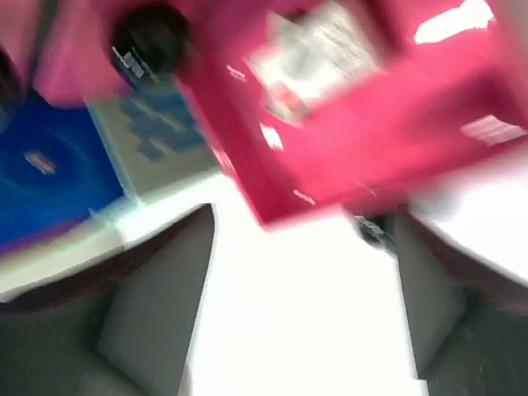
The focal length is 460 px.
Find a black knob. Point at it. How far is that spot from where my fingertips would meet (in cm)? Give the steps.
Where the fingertips would meet: pixel (301, 216), depth ~ 14.9 cm
Black knob: pixel (149, 46), depth ~ 15.1 cm
Forward = object depth - fingertip depth = 15.1 - 14.9 = 0.2 cm
Right of the fingertips ~ -5.1 cm
Down from the fingertips ~ -5.6 cm
Distance = sqrt(forward**2 + right**2 + down**2) = sqrt(0.2**2 + (-5.1)**2 + (-5.6)**2) = 7.6 cm
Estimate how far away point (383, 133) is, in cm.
20.5
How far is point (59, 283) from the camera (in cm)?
8.3
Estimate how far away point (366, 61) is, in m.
0.178
